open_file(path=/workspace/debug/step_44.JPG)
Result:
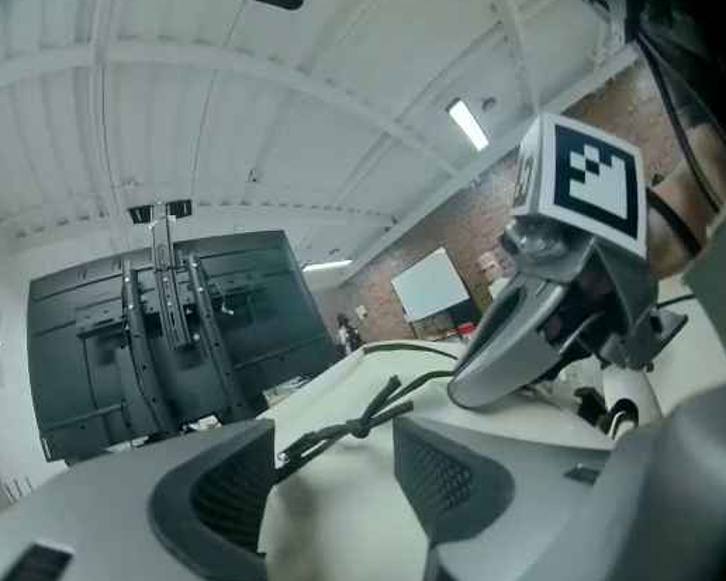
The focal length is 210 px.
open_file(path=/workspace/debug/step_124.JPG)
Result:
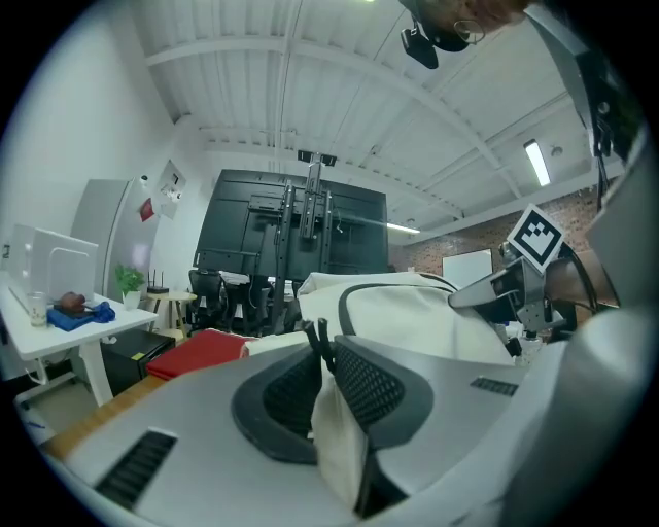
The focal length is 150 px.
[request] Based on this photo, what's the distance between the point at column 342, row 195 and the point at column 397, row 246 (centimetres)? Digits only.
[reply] 496
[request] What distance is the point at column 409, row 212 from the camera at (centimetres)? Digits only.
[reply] 389
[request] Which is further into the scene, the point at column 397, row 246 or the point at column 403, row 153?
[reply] point at column 397, row 246
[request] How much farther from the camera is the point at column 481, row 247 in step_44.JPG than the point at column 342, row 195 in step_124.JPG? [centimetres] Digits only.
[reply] 253
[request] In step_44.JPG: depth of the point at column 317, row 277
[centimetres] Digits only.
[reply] 532
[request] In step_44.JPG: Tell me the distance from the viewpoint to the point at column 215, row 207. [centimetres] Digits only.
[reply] 202
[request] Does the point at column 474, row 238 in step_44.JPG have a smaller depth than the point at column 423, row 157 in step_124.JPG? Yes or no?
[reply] no
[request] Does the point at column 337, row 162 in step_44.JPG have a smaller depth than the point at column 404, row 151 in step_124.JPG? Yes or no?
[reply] no
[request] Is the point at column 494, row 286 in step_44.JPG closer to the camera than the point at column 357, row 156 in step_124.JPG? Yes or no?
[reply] no
